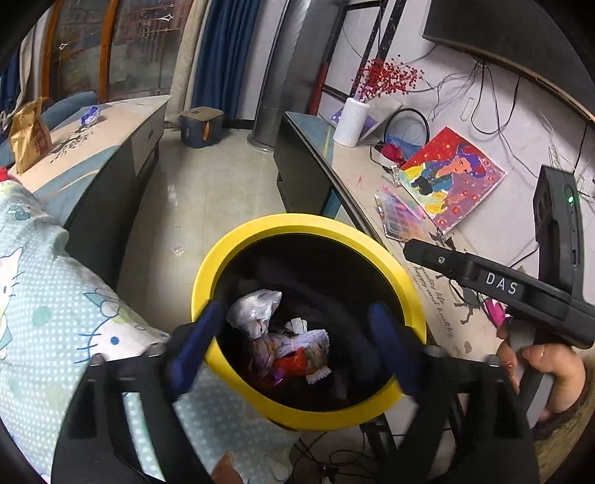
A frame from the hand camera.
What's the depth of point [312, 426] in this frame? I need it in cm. Somewhere near 14.0 centimeters.
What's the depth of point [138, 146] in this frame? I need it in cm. Somewhere near 74.4 centimeters.
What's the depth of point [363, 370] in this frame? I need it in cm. Somewhere near 29.2 centimeters.
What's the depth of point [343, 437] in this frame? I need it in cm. Somewhere near 49.2 centimeters.
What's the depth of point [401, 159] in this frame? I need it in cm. Somewhere near 75.6 centimeters.
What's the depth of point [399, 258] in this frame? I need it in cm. Somewhere near 43.9 centimeters.
